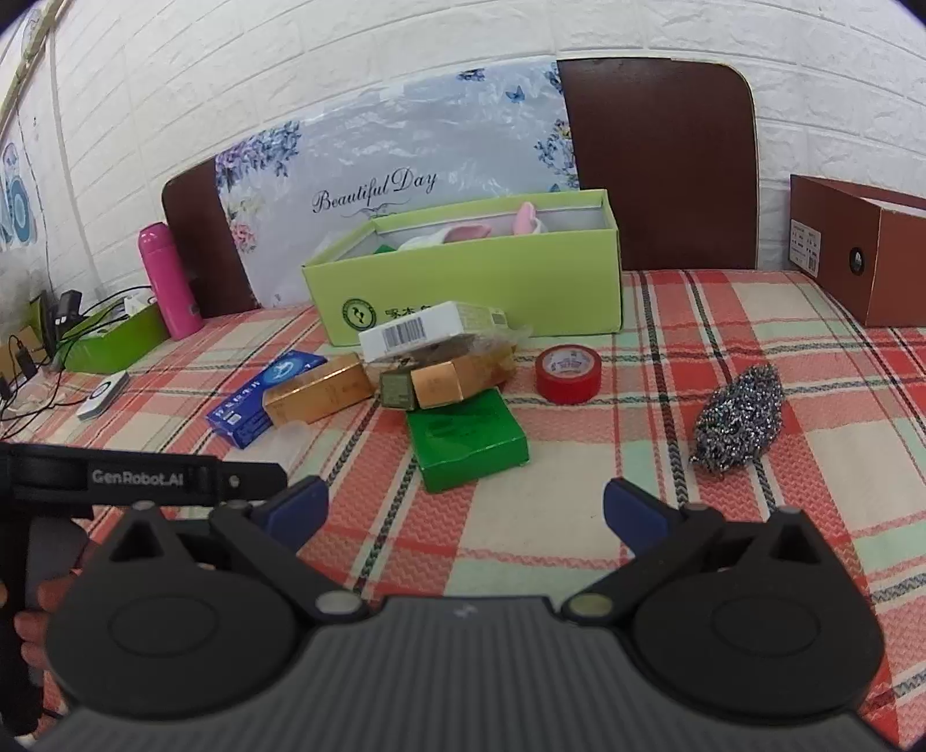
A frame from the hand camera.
object width the tape roll at (567, 369) ... 4.4 centimetres
the brown box at (335, 384) span across ... 3.7 centimetres
sensor-to-brown box at (335, 384) distance ... 31.1 centimetres
the blue medicine carton at (242, 419) range from camera ... 30.5 centimetres
depth reading for the tape roll at (567, 369) ... 28.6 centimetres
